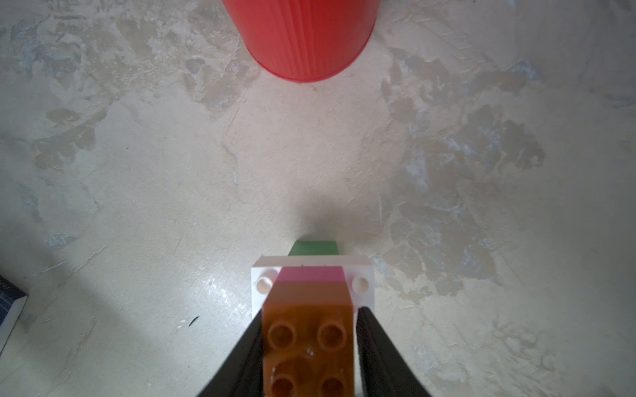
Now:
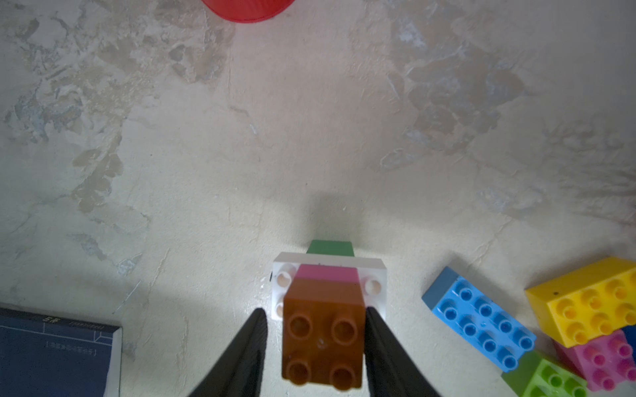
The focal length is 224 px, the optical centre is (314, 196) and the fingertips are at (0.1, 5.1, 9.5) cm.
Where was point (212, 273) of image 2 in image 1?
[138, 290]
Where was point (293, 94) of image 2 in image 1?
[287, 166]
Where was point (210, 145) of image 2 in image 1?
[187, 170]
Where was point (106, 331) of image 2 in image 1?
[8, 295]
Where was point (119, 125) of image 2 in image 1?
[108, 102]
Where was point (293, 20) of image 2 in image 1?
[318, 96]
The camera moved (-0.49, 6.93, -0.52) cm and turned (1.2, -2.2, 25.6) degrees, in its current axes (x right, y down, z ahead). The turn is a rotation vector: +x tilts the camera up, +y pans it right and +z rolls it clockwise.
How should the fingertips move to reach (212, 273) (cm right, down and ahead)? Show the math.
Same point in image 1: (138, 290)
Lens distortion: small
Without the rotation = (138, 290) rotated by (-1.2, 2.2, -25.6) degrees = (207, 357)
Disparity in y = 357 - 273 = 84 px
Pixels from centre = 357 - 196 = 161 px
Depth = (focal length * move down - pixels from centre * move ahead) / disparity = (224 * 6.93 - 161 * (-0.52)) / 84 = (1552.32 - (-83.72)) / 84 = 1636.04 / 84 = 19.5 cm
Right of the camera ~ -8.8 cm
Down from the camera ~ 6.2 cm
Offset = (right, down, depth) - fingertips = (-8.8, 6.2, 19.5) - (0.1, 5.1, 9.5) = (-8.9, 1.1, 10.0) cm
Would the fingertips close on that exact spot? no
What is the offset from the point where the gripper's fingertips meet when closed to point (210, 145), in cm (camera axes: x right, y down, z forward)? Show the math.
Same point in image 1: (187, 170)
Lens distortion: small
Without the rotation = (187, 170) rotated by (-1.2, 2.2, -25.6) degrees = (200, 229)
Disparity in y = 229 - 145 = 84 px
Pixels from centre = 229 - 196 = 33 px
Depth = (focal length * move down - pixels from centre * move ahead) / disparity = (224 * 6.93 - 33 * (-0.52)) / 84 = (1552.32 - (-17.16)) / 84 = 1569.48 / 84 = 18.7 cm
Right of the camera ~ -8.7 cm
Down from the camera ~ -4.0 cm
Offset = (right, down, depth) - fingertips = (-8.7, -4.0, 18.7) - (0.1, 5.1, 9.5) = (-8.8, -9.1, 9.2) cm
Would the fingertips close on that exact spot? no
